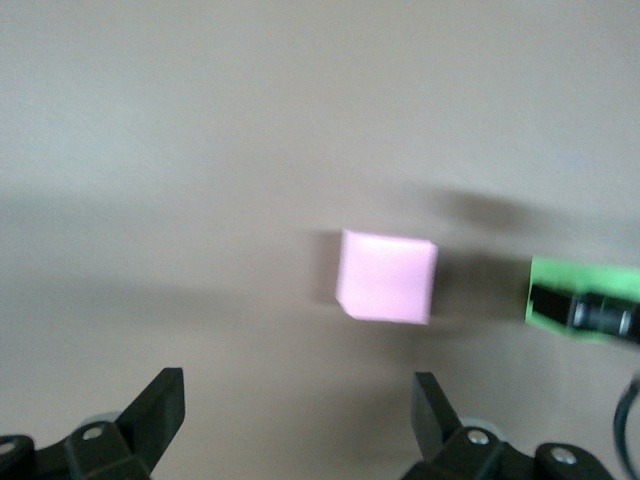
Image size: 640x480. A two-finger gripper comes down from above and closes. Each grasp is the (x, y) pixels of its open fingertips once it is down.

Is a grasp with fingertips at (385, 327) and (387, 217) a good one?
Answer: Yes

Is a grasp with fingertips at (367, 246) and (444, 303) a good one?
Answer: No

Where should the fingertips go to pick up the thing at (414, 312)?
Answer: [[377, 324], [386, 220]]

